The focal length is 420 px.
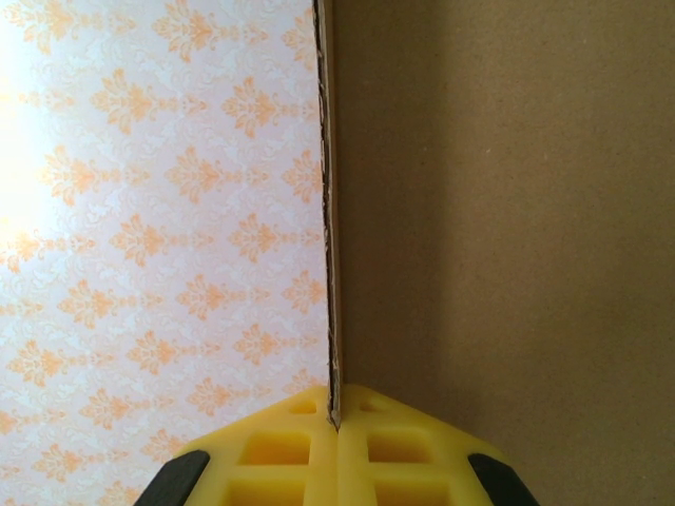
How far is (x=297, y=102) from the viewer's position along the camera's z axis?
1.461 feet

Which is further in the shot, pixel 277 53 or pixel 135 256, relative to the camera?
pixel 135 256

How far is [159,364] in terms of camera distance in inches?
19.97

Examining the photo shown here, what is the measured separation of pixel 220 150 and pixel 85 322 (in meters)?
0.251

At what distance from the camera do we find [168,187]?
444mm

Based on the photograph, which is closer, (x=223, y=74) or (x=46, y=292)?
(x=223, y=74)

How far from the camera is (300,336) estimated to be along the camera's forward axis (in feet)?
1.761

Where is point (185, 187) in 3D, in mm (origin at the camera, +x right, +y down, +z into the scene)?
(-159, -72, 448)

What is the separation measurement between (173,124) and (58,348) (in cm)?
29.0

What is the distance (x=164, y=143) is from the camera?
1.408 ft

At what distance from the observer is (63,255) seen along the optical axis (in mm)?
443

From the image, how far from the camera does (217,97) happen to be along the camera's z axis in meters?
0.426

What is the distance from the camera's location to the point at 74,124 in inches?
15.98

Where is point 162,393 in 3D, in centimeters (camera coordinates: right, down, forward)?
(-21.4, 17.7, 52.1)

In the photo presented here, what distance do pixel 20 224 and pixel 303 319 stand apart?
32.5 centimetres

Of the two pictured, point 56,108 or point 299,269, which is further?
point 299,269

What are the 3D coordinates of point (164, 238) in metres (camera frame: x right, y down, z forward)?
(-0.187, -0.017, 0.460)

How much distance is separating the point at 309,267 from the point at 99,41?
314mm

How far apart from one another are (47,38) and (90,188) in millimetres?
140

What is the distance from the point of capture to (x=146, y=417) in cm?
52.7

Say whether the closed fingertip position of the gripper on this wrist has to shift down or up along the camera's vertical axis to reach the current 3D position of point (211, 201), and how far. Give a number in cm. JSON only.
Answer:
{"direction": "up", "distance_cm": 9.2}

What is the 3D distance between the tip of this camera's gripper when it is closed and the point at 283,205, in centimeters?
39.9

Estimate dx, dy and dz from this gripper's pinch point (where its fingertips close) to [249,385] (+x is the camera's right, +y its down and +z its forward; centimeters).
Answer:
(-11.0, 13.8, 45.0)

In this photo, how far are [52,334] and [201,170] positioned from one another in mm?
256
